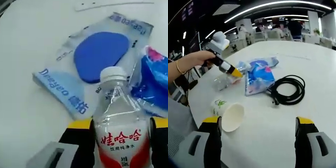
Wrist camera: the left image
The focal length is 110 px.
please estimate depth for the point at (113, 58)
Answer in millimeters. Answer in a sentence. From where the picture was taken, the point at (113, 58) is about 159 millimeters away.
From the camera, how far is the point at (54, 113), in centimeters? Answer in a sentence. Looking through the camera, the point at (54, 113) is about 15.4 centimeters away.
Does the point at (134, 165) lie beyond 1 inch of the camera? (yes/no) yes
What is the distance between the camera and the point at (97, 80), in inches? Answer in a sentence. The camera sees the point at (97, 80) at a depth of 5.9 inches.
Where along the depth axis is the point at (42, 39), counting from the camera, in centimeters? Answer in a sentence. Looking through the camera, the point at (42, 39) is about 22.2 centimeters away.
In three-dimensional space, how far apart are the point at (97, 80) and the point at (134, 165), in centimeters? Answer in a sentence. The point at (97, 80) and the point at (134, 165) are 11.6 centimeters apart.
